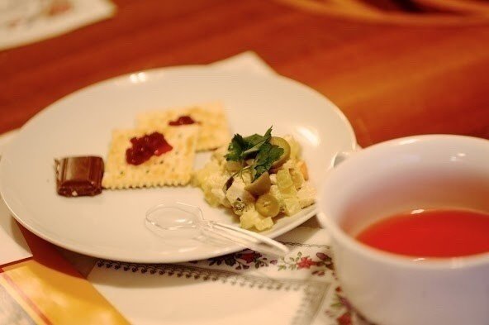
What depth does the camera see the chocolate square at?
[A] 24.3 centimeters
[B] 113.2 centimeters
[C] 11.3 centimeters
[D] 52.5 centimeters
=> D
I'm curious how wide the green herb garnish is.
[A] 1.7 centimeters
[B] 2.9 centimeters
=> B
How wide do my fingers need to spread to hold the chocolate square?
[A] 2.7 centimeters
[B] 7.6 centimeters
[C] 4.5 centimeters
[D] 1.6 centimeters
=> A
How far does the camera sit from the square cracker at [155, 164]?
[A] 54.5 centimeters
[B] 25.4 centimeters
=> A
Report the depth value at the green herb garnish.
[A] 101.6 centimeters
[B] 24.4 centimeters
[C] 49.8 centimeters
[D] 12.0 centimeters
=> C
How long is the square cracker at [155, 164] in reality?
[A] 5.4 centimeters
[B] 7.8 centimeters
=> A
